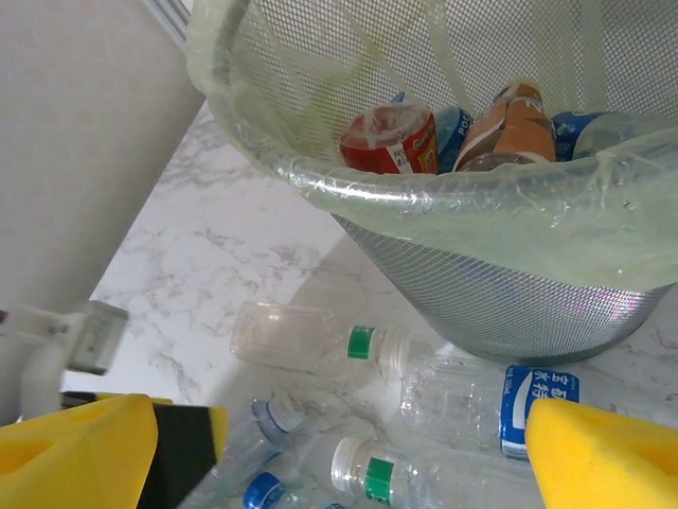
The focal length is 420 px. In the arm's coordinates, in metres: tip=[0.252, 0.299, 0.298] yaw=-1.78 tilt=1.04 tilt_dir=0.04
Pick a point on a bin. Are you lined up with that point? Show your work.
Bin: at (319, 186)
Going straight down, the gripper lands at: (489, 486)
Gap right in the image ~ -0.008 m
Gap up in the image ~ 0.071 m
Image right, in the arm's axes = (cos(yaw), sin(yaw)) = (cos(-1.78), sin(-1.78)) = (-0.208, -0.978)
Image up, in the arm's axes = (-sin(yaw), cos(yaw)) = (0.978, -0.208)
Move = gap right * image right + gap up * image up = -0.008 * (-0.208, -0.978) + 0.071 * (0.978, -0.208) = (0.071, -0.007) m
New position = tip + move = (0.252, 0.299) + (0.071, -0.007) = (0.323, 0.292) m
Distance to move = sqrt(0.071**2 + (-0.007)**2) = 0.071 m
Lined up (within 0.02 m)? 0.071 >= 0.02, so no
